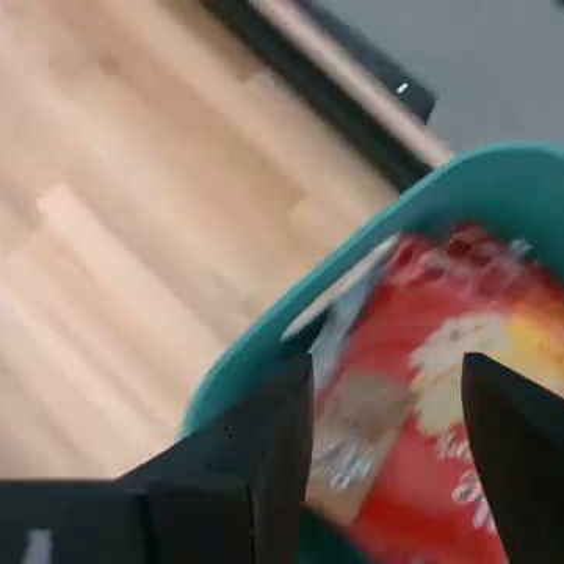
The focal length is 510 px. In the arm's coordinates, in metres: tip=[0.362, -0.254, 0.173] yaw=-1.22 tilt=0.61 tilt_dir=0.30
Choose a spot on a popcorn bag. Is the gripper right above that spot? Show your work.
Popcorn bag: at (466, 298)
Where the gripper would land: (374, 388)
Offset right in the image ≈ 0.034 m
Offset up in the image ≈ 0.033 m
Image right, in the arm's axes = (cos(yaw), sin(yaw)) = (cos(-1.22), sin(-1.22)) = (0.344, -0.939)
Image up, in the arm's axes = (-sin(yaw), cos(yaw)) = (0.939, 0.344)
Move = offset right * image right + offset up * image up = 0.034 * (0.344, -0.939) + 0.033 * (0.939, 0.344) = (0.043, -0.021) m
New position = tip + move = (0.362, -0.254) + (0.043, -0.021) = (0.405, -0.275) m
Length of the move = sqrt(0.043^2 + (-0.021)^2) = 0.048 m
Lined up (within 0.02 m)? 0.048 >= 0.02, so no
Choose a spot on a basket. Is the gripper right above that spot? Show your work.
Basket: at (525, 188)
Where the gripper would land: (374, 388)
Offset right in the image ≈ 0.060 m
Offset up in the image ≈ 0.077 m
Image right, in the arm's axes = (cos(yaw), sin(yaw)) = (cos(-1.22), sin(-1.22)) = (0.344, -0.939)
Image up, in the arm's axes = (-sin(yaw), cos(yaw)) = (0.939, 0.344)
Move = offset right * image right + offset up * image up = 0.060 * (0.344, -0.939) + 0.077 * (0.939, 0.344) = (0.093, -0.030) m
New position = tip + move = (0.362, -0.254) + (0.093, -0.030) = (0.455, -0.284) m
Length of the move = sqrt(0.093^2 + (-0.030)^2) = 0.098 m
Lined up (within 0.02 m)? 0.098 >= 0.02, so no
